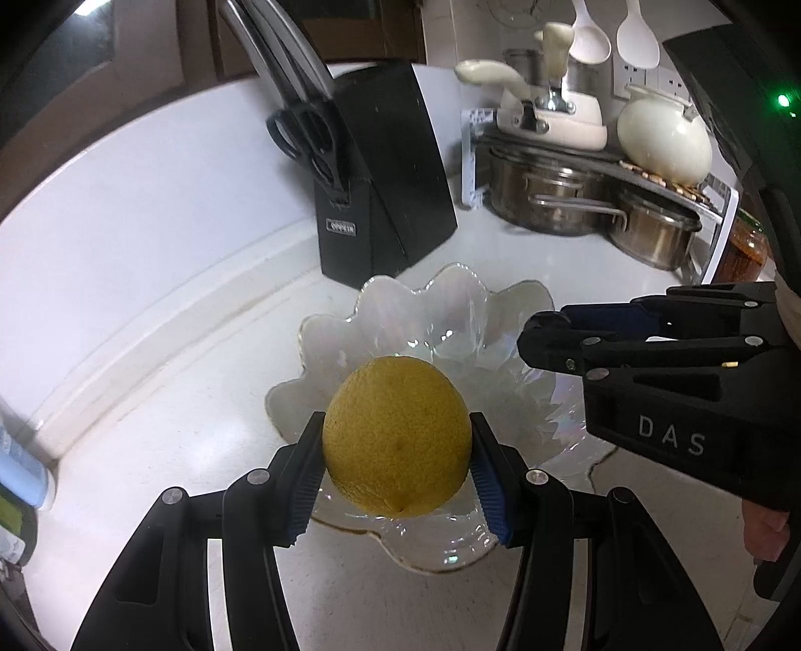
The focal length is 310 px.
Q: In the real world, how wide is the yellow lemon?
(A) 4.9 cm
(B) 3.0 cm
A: A
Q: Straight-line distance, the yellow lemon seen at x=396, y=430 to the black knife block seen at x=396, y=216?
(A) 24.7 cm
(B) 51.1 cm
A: A
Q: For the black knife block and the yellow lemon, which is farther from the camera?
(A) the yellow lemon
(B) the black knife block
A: B
